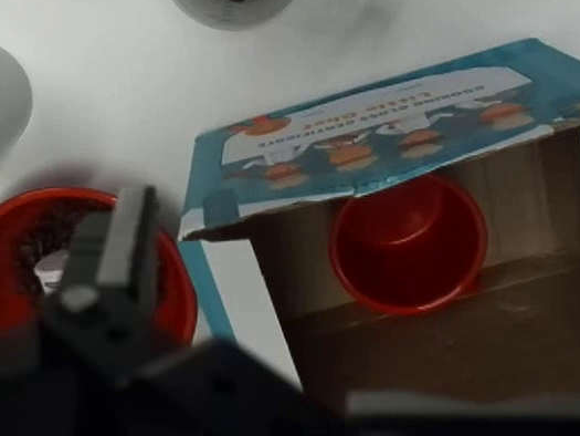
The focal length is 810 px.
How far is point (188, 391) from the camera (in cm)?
9.1
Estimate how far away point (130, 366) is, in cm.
10.1
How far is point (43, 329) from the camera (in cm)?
11.4
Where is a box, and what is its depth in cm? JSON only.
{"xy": [388, 143], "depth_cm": 43.7}
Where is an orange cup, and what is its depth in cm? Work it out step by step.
Location: (410, 247)
Endpoints: (335, 274), (484, 224)
Apparent size = sqrt((484 - 335)**2 + (274 - 224)**2) = 157 px
Actual size ~ 10.0 cm
Distance = focal length * actual size / apparent size = 810 * 10.0 / 157 = 51.6 cm
